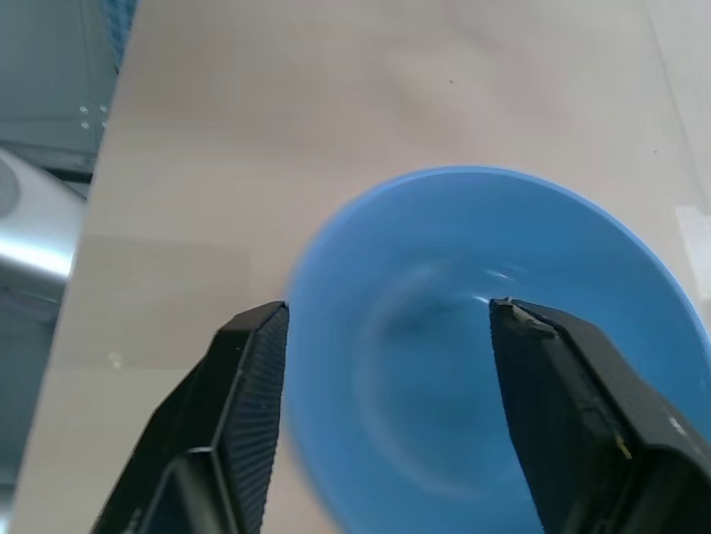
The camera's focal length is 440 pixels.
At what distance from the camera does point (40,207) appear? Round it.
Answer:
The depth is 35 centimetres.
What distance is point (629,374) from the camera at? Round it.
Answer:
Estimated at 6 centimetres.
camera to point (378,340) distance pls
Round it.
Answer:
I'd say 17 centimetres.
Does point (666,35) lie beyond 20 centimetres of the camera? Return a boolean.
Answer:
true
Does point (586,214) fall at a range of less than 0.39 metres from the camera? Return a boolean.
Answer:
true
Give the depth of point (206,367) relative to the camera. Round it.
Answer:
Estimated at 7 centimetres.
